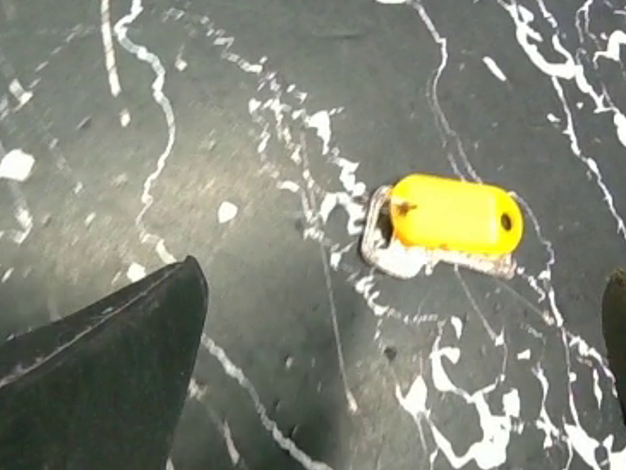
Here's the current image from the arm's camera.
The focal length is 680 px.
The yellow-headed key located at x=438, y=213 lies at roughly 19.6 centimeters from the camera.
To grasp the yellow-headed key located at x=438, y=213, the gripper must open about 2.2 centimeters.
